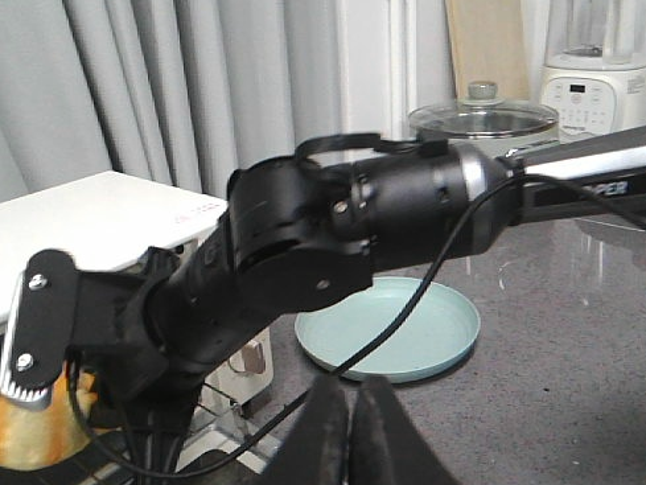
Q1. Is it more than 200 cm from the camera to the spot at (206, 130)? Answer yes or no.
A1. No

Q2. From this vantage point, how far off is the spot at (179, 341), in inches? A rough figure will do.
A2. Its depth is about 14 in.

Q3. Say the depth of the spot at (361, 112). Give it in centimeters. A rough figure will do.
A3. 104 cm from the camera.

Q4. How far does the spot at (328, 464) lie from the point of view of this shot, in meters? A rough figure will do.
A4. About 0.08 m from the camera.

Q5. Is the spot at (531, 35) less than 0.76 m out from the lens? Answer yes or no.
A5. No

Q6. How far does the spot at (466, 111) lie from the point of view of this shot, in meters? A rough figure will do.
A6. Somewhere near 1.03 m.

